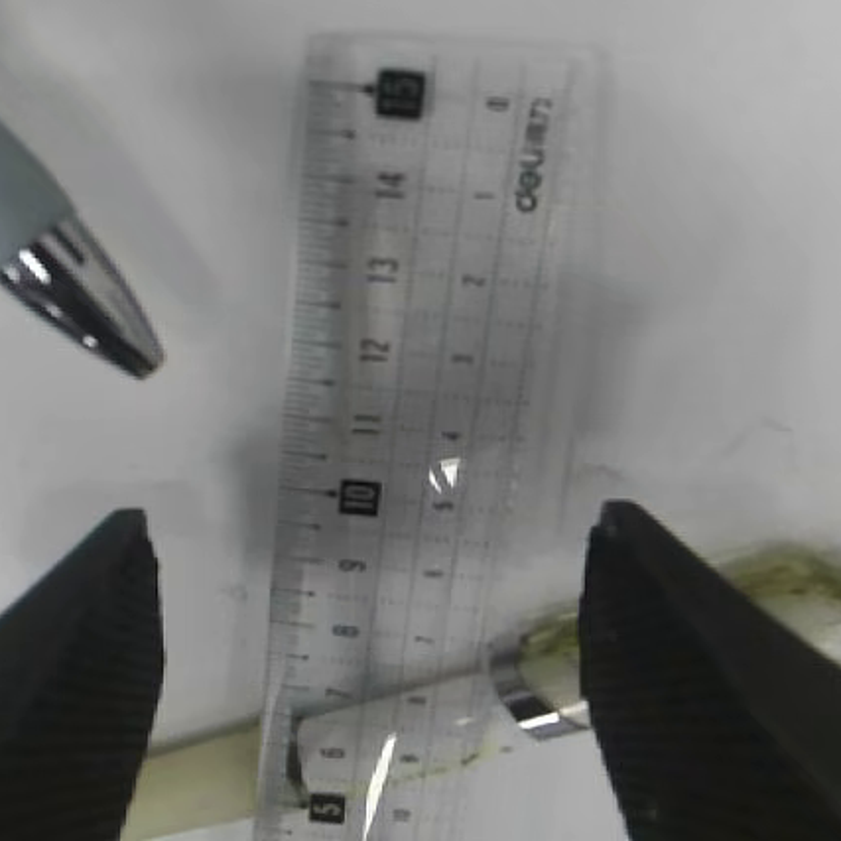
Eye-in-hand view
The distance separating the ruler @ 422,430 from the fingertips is 15 mm.
